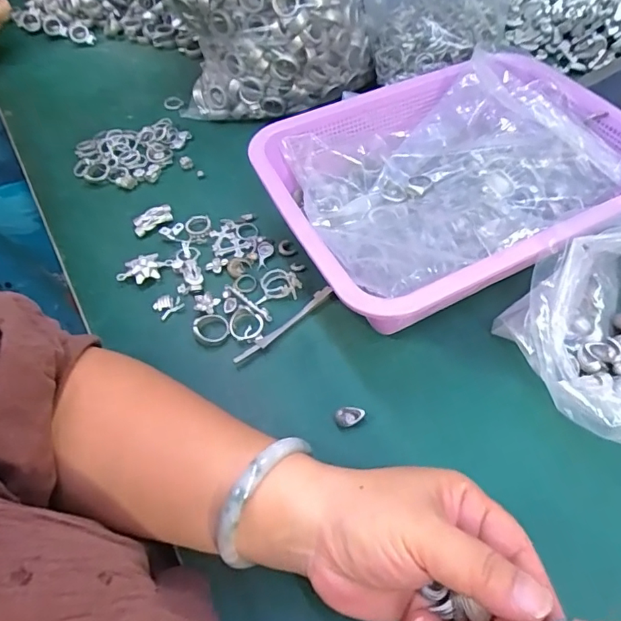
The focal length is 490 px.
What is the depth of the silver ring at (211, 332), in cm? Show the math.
Edges: (192, 330), (229, 330)
Physical size ≈ 2.9 cm
Apparent size = 229 - 192 = 37 px
Distance from the camera = focal length · physical size / apparent size = 490 · 2.9 / 37 = 38.4 cm
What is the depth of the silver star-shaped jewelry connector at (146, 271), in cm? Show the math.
Edges: (116, 277), (170, 264)
Physical size ≈ 4.8 cm
Apparent size = √((170 - 116)² + (277 - 264)²) = 56 px
Distance from the camera = focal length · physical size / apparent size = 490 · 4.8 / 56 = 42.0 cm
